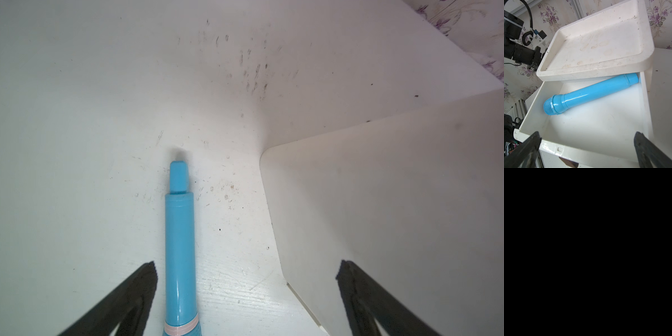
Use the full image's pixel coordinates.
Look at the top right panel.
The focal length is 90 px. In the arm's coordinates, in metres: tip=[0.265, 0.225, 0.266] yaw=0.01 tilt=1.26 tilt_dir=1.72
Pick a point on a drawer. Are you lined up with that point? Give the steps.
Drawer: pixel (595, 127)
Spot straight below the gripper: (620, 165)
Error right in the image ~ -0.018 m
Error up in the image ~ 0.043 m
Image right, in the arm's axes = (cos(yaw), sin(yaw)) = (cos(0.01), sin(0.01)) = (1.000, 0.010)
Image up, in the arm's axes = (-sin(yaw), cos(yaw)) = (-0.010, 1.000)
Move = error right * image right + error up * image up = -0.018 * (1.000, 0.010) + 0.043 * (-0.010, 1.000) = (-0.018, 0.043) m
Target = tip + move = (0.265, 0.225) + (-0.018, 0.043) = (0.247, 0.268) m
Length of the move = sqrt((-0.018)**2 + 0.043**2) = 0.047 m
Lined up (within 0.02 m)? 0.047 >= 0.02, so no
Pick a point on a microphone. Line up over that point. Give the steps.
Microphone: pixel (589, 92)
Spot straight below the gripper: (620, 165)
Error right in the image ~ -0.018 m
Error up in the image ~ 0.108 m
Image right, in the arm's axes = (cos(yaw), sin(yaw)) = (cos(0.01), sin(0.01)) = (1.000, 0.010)
Image up, in the arm's axes = (-sin(yaw), cos(yaw)) = (-0.010, 1.000)
Move = error right * image right + error up * image up = -0.018 * (1.000, 0.010) + 0.108 * (-0.010, 1.000) = (-0.019, 0.108) m
Target = tip + move = (0.265, 0.225) + (-0.019, 0.108) = (0.246, 0.333) m
Length of the move = sqrt((-0.019)**2 + 0.108**2) = 0.110 m
Lined up before the move (within 0.02 m)? 0.110 >= 0.02, so no
